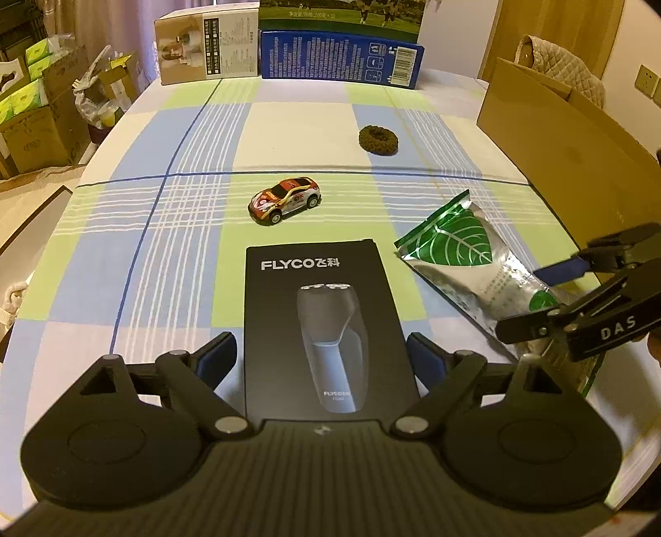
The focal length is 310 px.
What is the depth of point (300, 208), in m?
0.26
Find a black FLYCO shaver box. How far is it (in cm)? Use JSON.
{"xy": [322, 298], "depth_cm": 14.5}
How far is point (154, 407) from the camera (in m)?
0.06
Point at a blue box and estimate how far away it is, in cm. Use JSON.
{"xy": [343, 58], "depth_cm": 43.8}
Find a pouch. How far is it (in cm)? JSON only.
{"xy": [462, 248], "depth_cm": 20.5}
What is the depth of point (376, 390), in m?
0.12
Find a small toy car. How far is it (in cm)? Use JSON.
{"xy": [285, 198], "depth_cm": 24.9}
